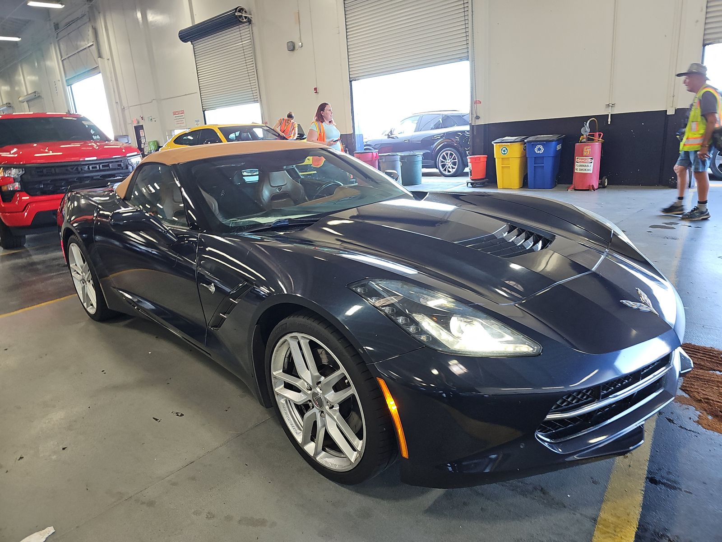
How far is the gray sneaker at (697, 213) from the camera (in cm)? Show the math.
Opposite edges: (681, 216), (710, 216)
Physical size across the view ≈ 33.7 cm
Size in the image = 710 - 681 = 29 px
Focal length ≈ 480 px
Depth = focal length × physical size / size in the image = 480 × 33.7 / 29 = 557.8 cm
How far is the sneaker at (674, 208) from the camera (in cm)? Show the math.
Opposite edges: (660, 210), (684, 209)
Physical size across the view ≈ 28.2 cm
Size in the image = √((684 - 660)² + (210 - 209)²) = 24 px
Depth = focal length × physical size / size in the image = 480 × 28.2 / 24 = 564.0 cm
